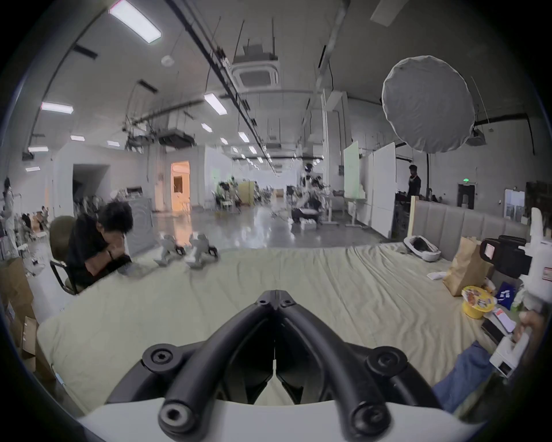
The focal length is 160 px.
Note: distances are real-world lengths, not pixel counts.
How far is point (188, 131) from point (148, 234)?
18.837 feet

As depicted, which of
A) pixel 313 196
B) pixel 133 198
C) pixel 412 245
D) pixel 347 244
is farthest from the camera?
pixel 313 196

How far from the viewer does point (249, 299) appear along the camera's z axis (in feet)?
1.754

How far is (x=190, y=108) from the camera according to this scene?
493.7 cm

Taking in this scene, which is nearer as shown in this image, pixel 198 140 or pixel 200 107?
pixel 200 107

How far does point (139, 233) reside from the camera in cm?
181.8

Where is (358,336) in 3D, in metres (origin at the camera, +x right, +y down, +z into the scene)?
(0.228, 0.316, 0.343)

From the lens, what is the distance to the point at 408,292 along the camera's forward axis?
1.574 feet

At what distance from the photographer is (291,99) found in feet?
17.437

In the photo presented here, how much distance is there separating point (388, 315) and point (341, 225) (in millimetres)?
3757

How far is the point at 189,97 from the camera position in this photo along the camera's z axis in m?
3.906

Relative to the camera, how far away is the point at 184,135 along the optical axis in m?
5.381

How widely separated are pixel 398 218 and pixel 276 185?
5132mm

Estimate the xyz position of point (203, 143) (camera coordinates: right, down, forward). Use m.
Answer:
(-3.298, -3.552, 6.417)

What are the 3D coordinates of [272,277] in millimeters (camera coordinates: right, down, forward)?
(-12, 244, 694)

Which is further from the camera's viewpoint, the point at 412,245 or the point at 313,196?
the point at 313,196

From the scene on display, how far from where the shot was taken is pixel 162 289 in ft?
1.739

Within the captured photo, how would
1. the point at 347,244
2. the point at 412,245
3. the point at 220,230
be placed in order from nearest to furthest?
1. the point at 412,245
2. the point at 347,244
3. the point at 220,230

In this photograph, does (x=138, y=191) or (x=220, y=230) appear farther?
(x=138, y=191)

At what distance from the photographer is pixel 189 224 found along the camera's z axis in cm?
420.6

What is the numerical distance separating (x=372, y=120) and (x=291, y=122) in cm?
374.0

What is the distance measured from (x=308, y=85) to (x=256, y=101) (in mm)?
2257

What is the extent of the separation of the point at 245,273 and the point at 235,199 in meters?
6.144
